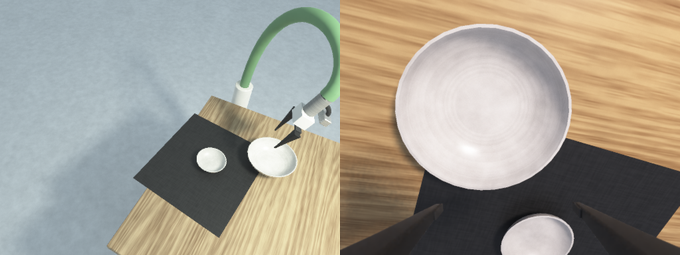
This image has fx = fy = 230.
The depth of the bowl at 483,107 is 290 millimetres.
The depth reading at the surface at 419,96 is 255 millimetres.
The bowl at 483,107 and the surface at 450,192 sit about 144 millimetres from each other.
